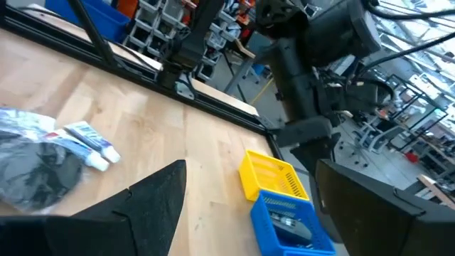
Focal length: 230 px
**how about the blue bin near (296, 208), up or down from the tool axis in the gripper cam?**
down

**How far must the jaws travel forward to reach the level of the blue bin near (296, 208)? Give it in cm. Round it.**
32 cm

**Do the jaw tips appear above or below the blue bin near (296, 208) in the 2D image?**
above

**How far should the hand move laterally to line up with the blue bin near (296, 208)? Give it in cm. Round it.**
14 cm right

